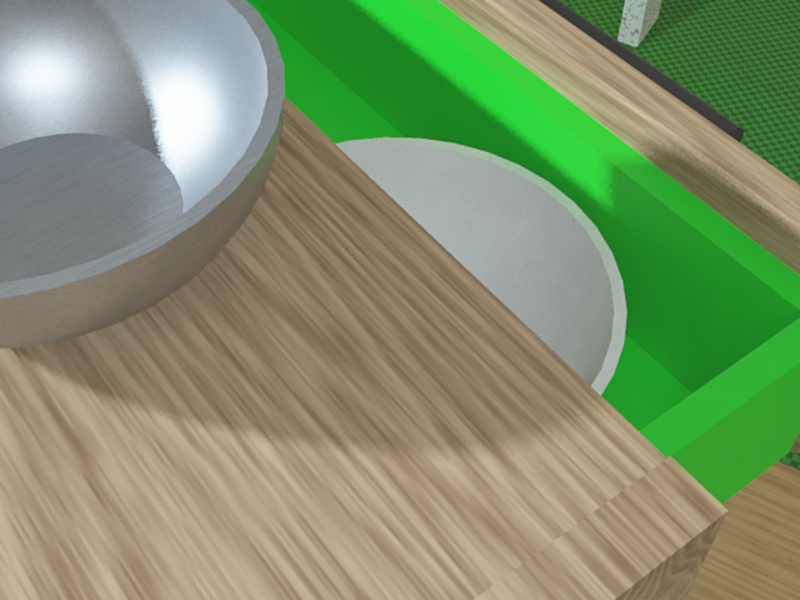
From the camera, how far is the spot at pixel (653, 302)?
Approximately 11.1 inches.
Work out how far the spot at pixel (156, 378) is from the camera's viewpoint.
Approximately 7.6 inches.
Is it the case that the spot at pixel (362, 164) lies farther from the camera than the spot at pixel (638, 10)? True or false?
False.
